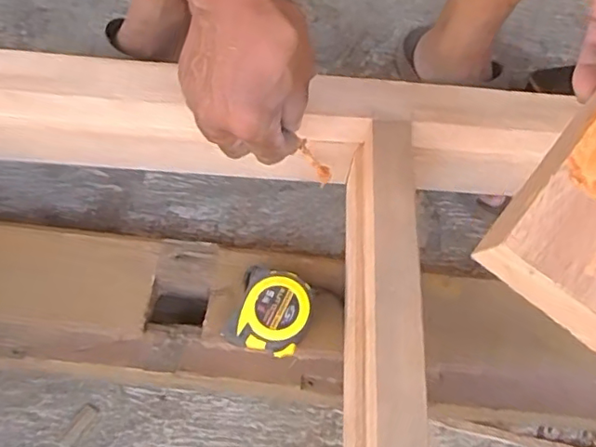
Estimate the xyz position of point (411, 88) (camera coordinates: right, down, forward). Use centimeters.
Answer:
(9.9, -11.7, 50.1)

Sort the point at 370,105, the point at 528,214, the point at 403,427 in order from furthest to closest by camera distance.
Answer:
1. the point at 370,105
2. the point at 403,427
3. the point at 528,214

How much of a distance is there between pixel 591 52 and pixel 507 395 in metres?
0.310

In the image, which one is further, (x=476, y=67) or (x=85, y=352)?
(x=476, y=67)

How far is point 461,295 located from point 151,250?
29.3cm

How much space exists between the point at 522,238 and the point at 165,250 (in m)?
0.360

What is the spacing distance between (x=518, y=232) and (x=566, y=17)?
0.695m

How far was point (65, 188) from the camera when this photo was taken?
2.072 ft

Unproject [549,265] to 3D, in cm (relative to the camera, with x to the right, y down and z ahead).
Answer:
(10.7, 1.8, 24.5)

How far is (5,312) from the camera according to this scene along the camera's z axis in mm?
503

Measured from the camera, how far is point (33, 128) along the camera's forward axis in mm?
502

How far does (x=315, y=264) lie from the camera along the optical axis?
539 millimetres

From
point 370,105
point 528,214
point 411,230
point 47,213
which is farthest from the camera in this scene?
point 47,213

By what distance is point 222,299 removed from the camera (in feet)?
1.702

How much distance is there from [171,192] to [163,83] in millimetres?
166

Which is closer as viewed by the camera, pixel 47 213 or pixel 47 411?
pixel 47 411

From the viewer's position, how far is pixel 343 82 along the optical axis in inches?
20.03

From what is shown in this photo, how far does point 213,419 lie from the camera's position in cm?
53.2

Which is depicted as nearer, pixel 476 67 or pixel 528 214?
pixel 528 214

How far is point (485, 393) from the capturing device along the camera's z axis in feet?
1.686

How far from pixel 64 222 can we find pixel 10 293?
11.6 centimetres

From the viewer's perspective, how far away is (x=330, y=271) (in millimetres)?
531

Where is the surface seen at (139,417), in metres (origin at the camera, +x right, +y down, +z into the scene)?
(-0.143, 0.175, 0.527)
